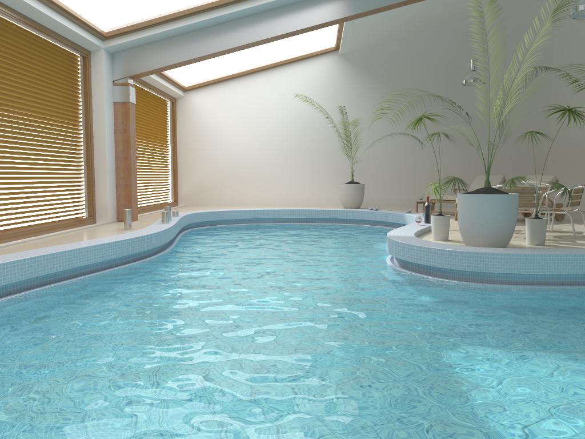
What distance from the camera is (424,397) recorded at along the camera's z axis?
8.28ft

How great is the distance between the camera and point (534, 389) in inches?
103

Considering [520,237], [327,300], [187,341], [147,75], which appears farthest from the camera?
[147,75]

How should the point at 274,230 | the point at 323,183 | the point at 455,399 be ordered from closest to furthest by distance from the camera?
the point at 455,399 → the point at 274,230 → the point at 323,183

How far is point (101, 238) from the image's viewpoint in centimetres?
622

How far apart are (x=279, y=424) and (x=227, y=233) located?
7.66 metres

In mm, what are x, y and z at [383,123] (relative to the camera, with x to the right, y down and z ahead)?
(2485, -2626, 13905)

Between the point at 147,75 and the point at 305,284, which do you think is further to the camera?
the point at 147,75

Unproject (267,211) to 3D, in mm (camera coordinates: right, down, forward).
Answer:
(-577, -179, 11765)

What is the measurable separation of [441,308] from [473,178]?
34.6 feet

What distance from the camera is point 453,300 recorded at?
14.7 ft

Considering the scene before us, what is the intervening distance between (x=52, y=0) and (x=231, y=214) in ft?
18.7

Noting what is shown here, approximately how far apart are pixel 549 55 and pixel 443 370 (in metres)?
13.3

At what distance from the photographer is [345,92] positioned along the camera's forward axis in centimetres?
1389

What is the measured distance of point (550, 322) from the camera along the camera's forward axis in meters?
3.83

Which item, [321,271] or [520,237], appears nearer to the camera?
[321,271]

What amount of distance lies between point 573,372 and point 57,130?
7923 millimetres

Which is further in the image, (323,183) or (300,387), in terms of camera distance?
(323,183)

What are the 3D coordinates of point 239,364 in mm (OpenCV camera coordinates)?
(-309, 850, 2961)

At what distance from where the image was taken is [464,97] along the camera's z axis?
45.1 feet

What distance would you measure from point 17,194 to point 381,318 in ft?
18.7

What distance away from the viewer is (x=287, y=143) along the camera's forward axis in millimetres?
14085

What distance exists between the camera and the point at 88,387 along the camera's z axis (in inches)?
104
